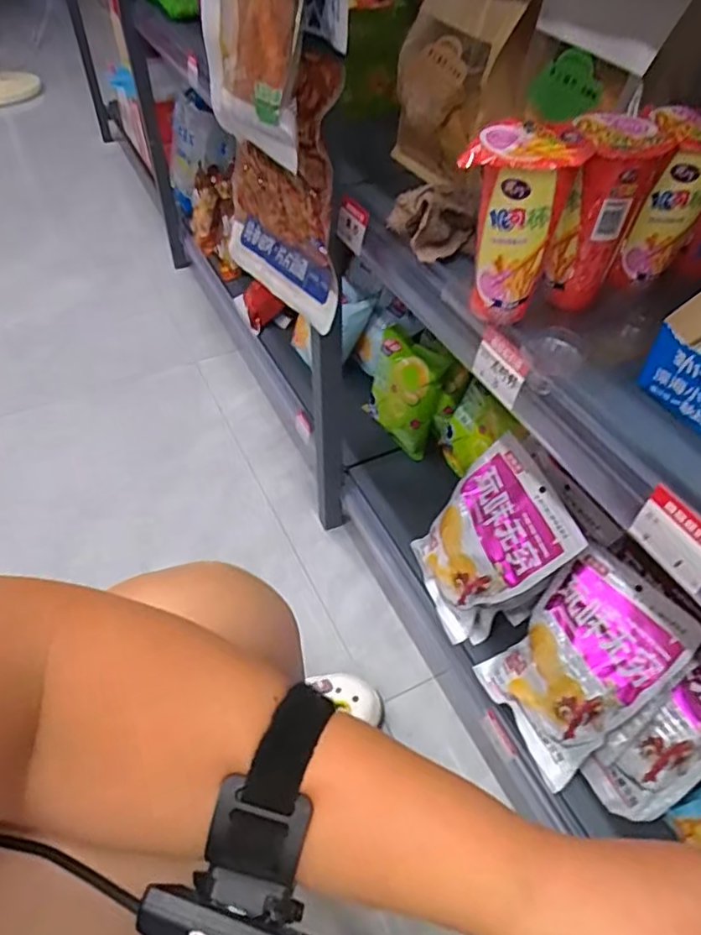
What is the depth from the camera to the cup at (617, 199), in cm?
41.8
